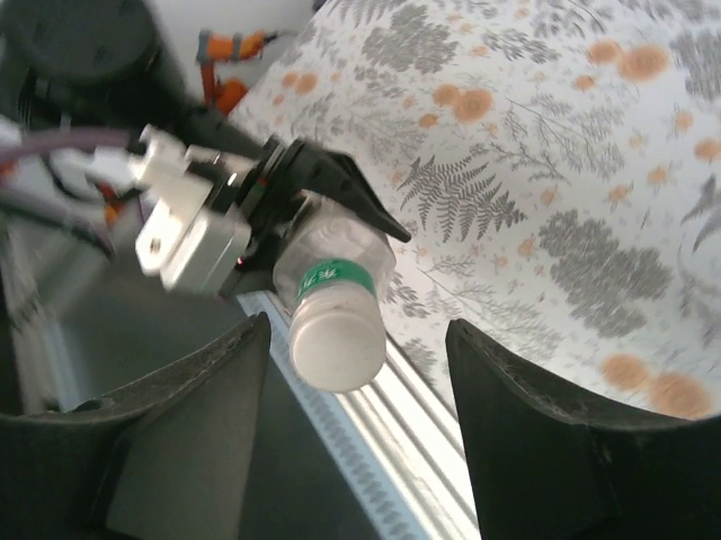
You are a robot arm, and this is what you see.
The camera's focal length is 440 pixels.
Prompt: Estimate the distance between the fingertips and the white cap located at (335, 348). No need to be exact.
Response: about 0.03 metres

